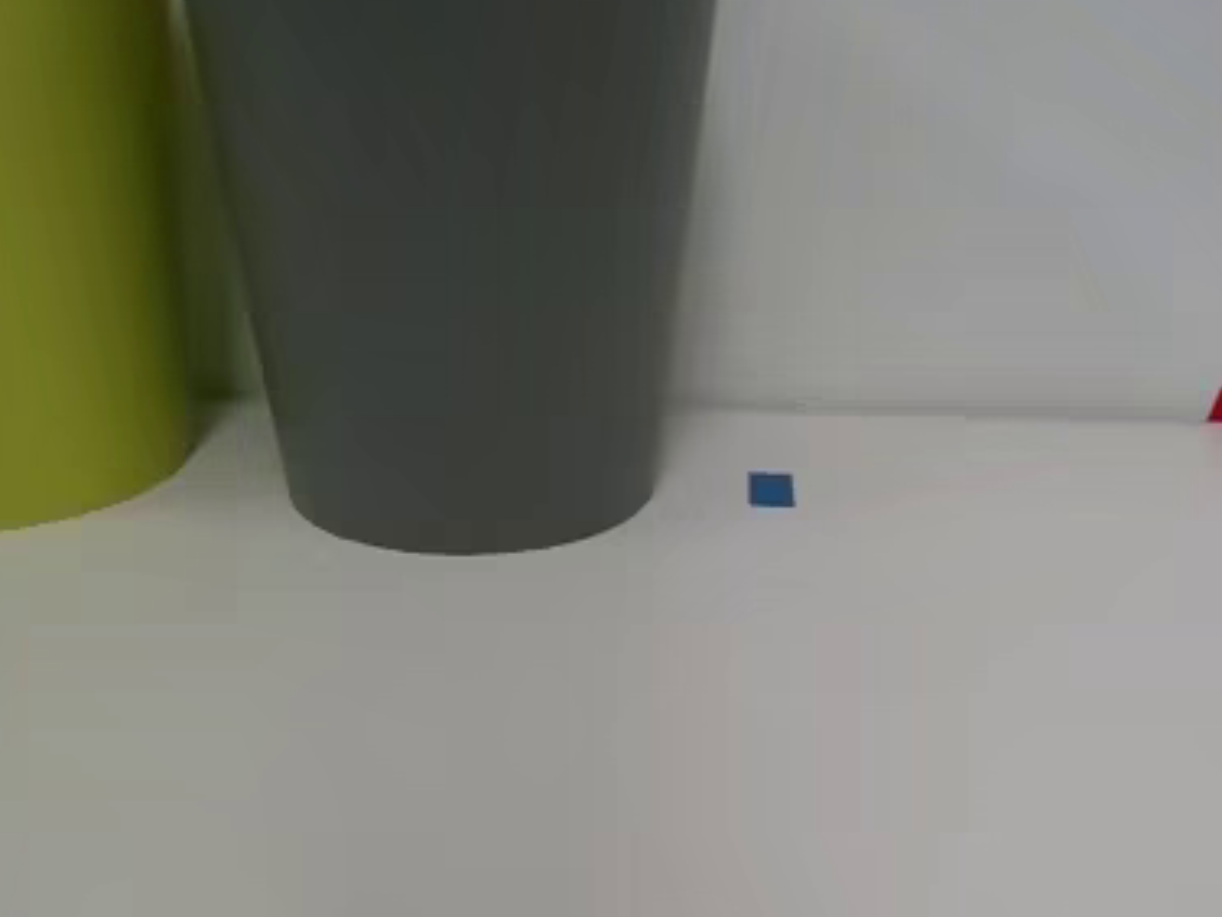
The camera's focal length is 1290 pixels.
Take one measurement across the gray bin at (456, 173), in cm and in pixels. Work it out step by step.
Real size ≈ 16.3 cm
Edges: (231, 206), (686, 212)
Apparent size = √((686 − 231)² + (212 − 206)²) = 455 px
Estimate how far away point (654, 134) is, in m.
0.433
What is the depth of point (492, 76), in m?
0.392
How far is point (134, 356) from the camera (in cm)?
51.3
